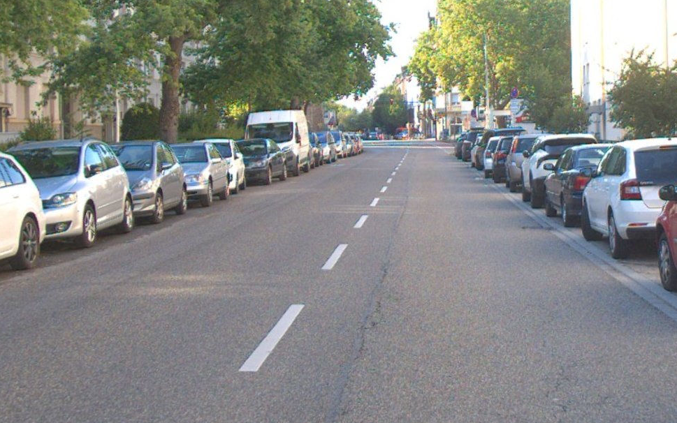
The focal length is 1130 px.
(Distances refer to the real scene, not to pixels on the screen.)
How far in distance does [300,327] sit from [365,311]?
99cm

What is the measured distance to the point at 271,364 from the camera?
8105 millimetres

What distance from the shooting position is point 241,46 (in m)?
63.4

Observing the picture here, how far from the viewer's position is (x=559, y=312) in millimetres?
10257

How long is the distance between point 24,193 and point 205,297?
379 centimetres

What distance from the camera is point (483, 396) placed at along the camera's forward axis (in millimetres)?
6981

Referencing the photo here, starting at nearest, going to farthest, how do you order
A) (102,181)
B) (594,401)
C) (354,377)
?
(594,401) → (354,377) → (102,181)

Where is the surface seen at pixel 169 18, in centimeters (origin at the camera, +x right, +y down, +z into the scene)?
(-540, -590, 3655)

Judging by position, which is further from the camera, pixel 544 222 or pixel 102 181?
pixel 544 222

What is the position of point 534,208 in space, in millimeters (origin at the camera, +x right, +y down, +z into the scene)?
(4334, -55, 24698)

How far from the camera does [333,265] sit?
14354mm

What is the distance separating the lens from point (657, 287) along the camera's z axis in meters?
11.6

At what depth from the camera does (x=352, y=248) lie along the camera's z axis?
53.7 feet

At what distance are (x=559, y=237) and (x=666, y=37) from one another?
4370 centimetres

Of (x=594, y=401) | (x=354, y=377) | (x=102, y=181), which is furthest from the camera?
(x=102, y=181)

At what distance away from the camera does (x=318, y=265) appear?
46.9 ft

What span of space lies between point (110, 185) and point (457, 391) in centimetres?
1196

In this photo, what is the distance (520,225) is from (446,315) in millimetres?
10656

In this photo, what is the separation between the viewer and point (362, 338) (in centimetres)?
905

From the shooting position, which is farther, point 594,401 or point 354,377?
point 354,377

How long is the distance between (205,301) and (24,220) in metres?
3.56

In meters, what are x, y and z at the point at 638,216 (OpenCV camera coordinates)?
(3.69, 0.07, 13.66)
